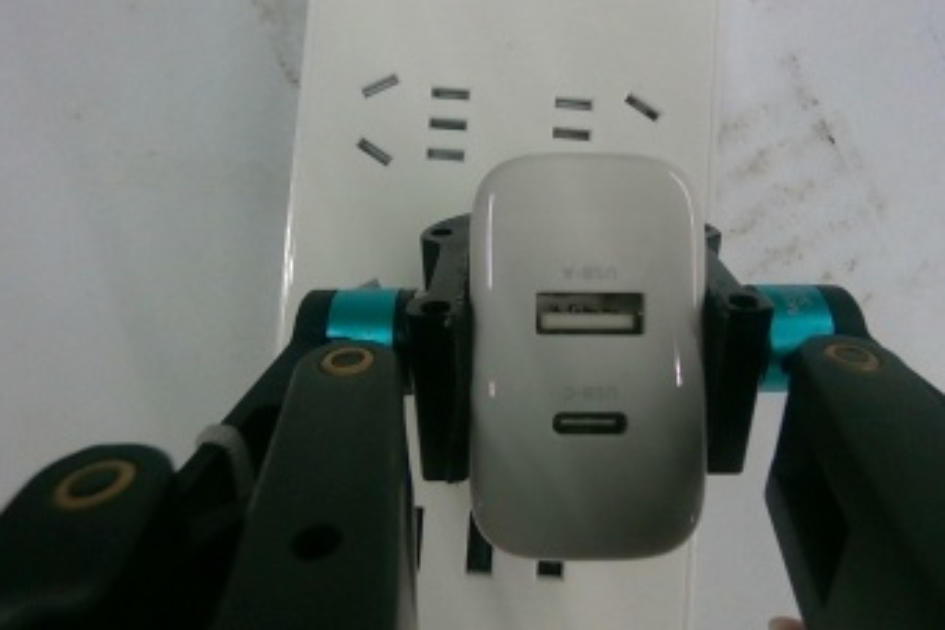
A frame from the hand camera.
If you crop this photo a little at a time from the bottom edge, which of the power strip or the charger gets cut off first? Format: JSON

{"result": "the charger"}

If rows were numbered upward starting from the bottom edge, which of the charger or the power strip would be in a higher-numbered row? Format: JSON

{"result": "the power strip"}

